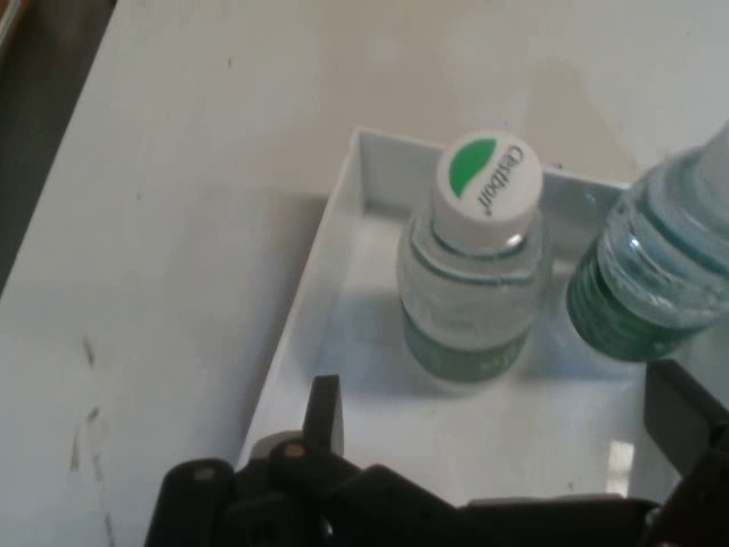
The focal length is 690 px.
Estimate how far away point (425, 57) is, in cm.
45.1
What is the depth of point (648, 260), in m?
0.257
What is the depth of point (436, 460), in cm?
35.8
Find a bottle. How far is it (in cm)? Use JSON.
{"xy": [474, 253], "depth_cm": 21.5}
